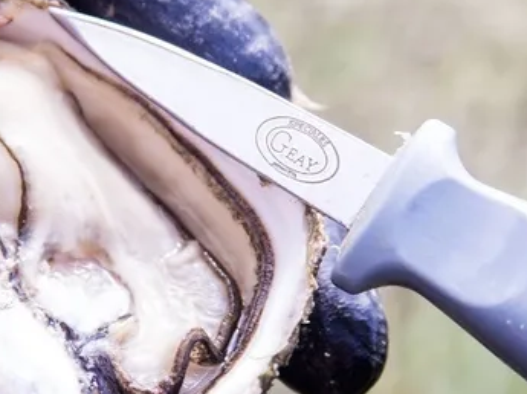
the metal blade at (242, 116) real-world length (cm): 6.3
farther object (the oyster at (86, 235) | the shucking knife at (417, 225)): oyster
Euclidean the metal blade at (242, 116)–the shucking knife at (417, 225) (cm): 3.9
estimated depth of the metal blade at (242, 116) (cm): 28.6
